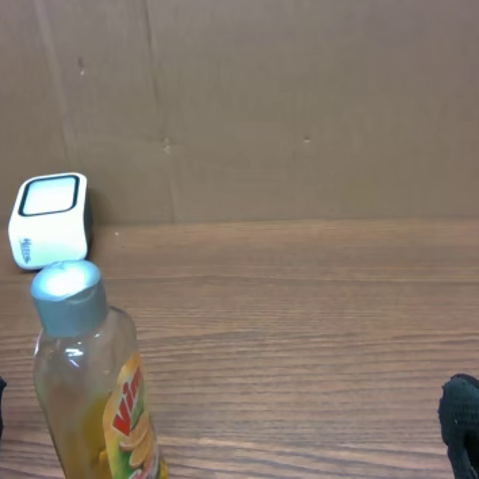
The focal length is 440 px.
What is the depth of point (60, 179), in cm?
59.9
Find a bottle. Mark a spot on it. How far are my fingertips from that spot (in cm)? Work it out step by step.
Where the fingertips would meet: pixel (230, 394), depth: about 9.5 cm
Bottle: pixel (89, 382), depth: about 20.2 cm
Forward = object depth - fingertip depth = 20.2 - 9.5 = 10.7 cm
Right of the fingertips: about -6.5 cm
Down from the fingertips: about 3.4 cm
Distance = sqrt(forward^2 + right^2 + down^2) = sqrt(10.7^2 + (-6.5)^2 + 3.4^2) = 13.0 cm
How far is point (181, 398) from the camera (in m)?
0.342
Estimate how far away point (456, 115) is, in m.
0.549
